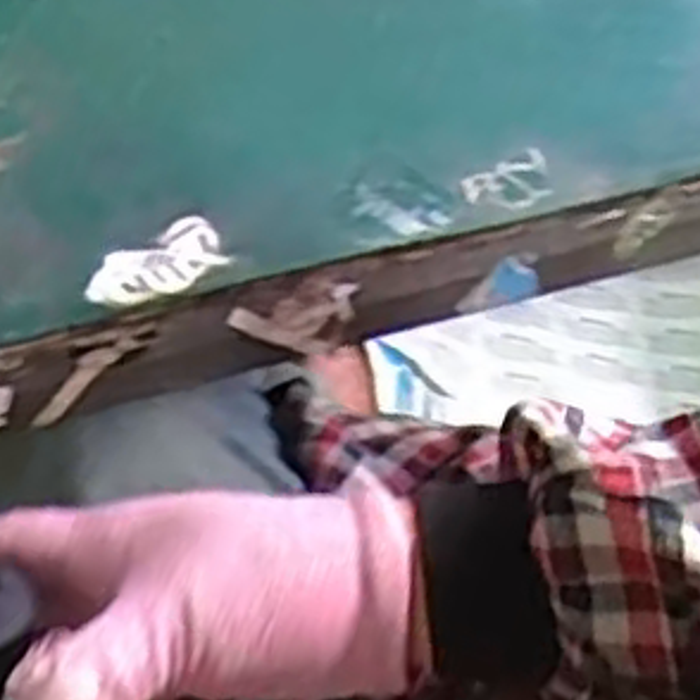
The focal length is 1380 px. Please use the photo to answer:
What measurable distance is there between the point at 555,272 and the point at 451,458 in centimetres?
10.8

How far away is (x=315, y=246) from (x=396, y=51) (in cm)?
8.8

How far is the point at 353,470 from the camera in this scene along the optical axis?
53.7 centimetres

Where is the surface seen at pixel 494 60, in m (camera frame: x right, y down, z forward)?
(0.049, -0.100, 0.476)

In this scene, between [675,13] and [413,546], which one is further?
[675,13]

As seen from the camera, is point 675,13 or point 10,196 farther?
point 675,13

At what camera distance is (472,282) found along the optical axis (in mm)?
480

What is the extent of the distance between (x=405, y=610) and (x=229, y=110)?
16.9 cm

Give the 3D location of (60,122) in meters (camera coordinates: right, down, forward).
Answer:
(-0.095, -0.074, 0.443)

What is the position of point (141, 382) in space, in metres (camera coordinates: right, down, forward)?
(-0.071, 0.011, 0.469)

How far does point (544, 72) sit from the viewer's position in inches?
18.69

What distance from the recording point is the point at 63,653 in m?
0.385

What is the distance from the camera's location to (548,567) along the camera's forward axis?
15.44 inches

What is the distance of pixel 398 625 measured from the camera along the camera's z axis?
16.11 inches

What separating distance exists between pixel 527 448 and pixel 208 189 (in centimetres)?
12.8

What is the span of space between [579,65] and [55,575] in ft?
0.799

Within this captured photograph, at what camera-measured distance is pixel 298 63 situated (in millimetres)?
466

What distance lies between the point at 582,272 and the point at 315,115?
0.117 meters

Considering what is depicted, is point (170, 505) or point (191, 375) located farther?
point (191, 375)

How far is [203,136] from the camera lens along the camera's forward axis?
0.446m

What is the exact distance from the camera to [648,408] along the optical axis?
106.6cm
